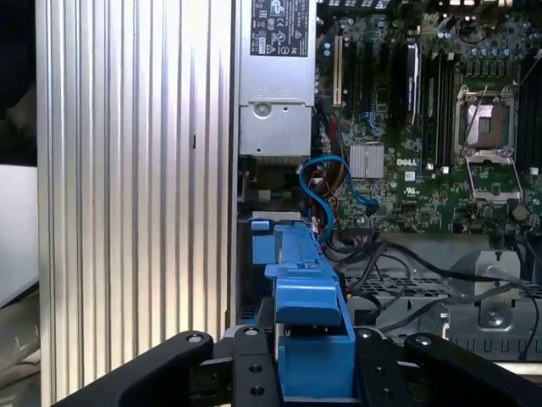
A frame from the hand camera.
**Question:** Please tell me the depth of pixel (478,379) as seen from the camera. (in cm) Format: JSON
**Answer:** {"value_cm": 9.2}

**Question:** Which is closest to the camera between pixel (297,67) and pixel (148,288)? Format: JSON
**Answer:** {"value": "pixel (297,67)"}

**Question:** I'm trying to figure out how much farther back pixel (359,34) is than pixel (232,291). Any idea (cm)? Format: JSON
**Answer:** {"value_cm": 13.2}

